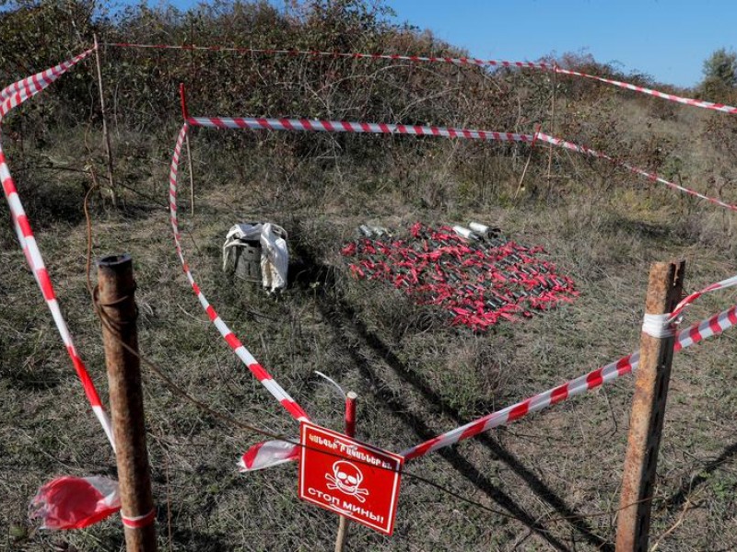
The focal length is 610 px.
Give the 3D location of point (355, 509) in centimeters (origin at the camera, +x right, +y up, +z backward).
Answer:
(-5, -86, -223)

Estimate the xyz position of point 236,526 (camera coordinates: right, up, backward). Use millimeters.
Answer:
(-621, -1182, -2881)

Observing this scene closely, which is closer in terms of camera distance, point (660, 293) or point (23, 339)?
point (660, 293)

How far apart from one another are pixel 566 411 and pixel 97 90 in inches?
310

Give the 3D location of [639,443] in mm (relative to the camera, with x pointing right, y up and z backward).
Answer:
(1030, -638, -2286)

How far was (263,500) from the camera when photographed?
9.94 feet

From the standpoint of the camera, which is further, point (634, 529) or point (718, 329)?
point (718, 329)

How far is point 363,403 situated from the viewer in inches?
148

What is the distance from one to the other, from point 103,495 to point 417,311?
8.62ft

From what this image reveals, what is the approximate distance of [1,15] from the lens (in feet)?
28.3

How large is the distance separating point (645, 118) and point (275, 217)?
11.4 m

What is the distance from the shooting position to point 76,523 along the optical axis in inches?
90.7

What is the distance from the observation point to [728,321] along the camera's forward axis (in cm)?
316

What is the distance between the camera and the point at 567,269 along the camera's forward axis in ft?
19.0

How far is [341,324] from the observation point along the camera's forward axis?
4.53 metres

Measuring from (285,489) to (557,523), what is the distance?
140 centimetres

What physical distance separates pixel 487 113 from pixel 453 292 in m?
4.63

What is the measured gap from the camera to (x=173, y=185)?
17.6 ft

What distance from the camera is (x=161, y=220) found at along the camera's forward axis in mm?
6103

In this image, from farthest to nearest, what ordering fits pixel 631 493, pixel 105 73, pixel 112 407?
pixel 105 73
pixel 631 493
pixel 112 407

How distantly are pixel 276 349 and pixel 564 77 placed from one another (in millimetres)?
12476

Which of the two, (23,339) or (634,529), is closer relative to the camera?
(634,529)

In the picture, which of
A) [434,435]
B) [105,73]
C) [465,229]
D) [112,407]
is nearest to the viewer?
[112,407]
